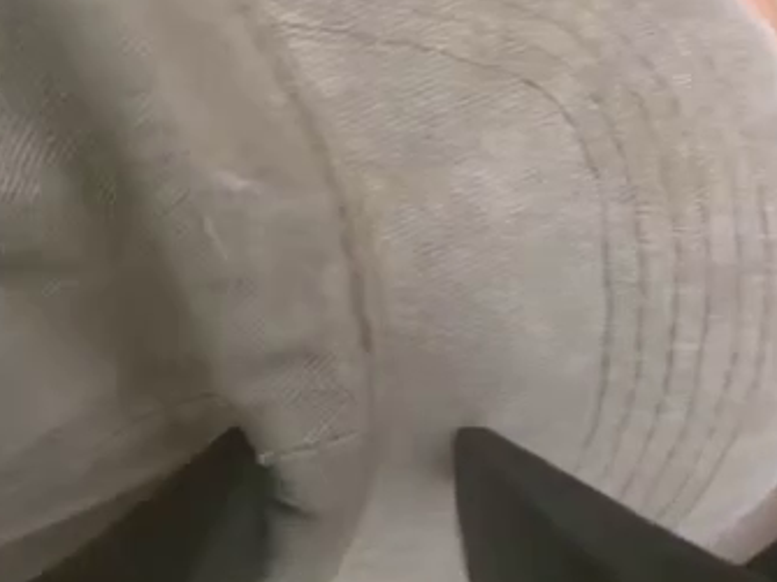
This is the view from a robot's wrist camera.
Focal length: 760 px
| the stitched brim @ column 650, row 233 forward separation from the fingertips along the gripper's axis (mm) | 30 |
